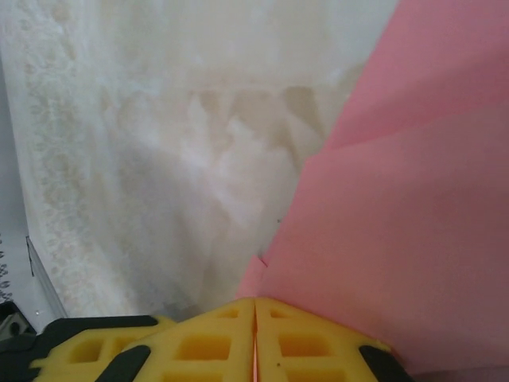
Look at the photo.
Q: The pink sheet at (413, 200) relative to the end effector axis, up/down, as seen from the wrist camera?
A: up: 1.9 inches
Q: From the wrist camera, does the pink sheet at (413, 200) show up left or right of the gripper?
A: right
